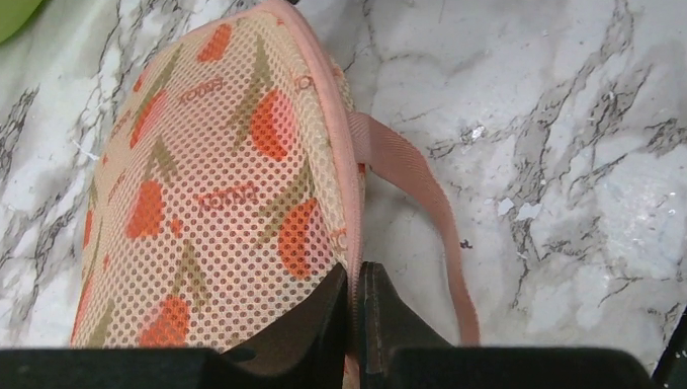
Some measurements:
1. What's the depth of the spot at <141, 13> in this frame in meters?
The spot at <141, 13> sits about 0.287 m away.
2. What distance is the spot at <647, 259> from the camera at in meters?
About 0.174 m.
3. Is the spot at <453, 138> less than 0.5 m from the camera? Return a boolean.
true
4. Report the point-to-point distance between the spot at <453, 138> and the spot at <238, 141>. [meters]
About 0.101 m.
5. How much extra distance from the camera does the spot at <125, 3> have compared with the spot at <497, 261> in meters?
Roughly 0.100 m farther from the camera.
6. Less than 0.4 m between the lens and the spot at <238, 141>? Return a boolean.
true
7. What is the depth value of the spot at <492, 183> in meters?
0.200 m, roughly.
